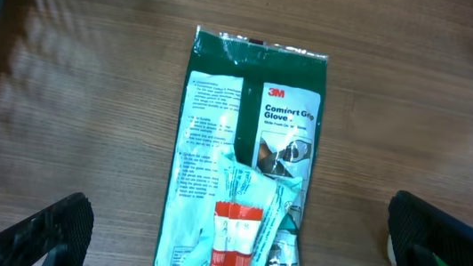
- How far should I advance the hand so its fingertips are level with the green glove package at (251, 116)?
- Around 0.167m to go.
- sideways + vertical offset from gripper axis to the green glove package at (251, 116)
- The gripper should go 0.007m to the right and 0.054m down.
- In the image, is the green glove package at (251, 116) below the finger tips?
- No.
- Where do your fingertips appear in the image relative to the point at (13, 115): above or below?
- The fingertips appear below the point at (13, 115) in the image.
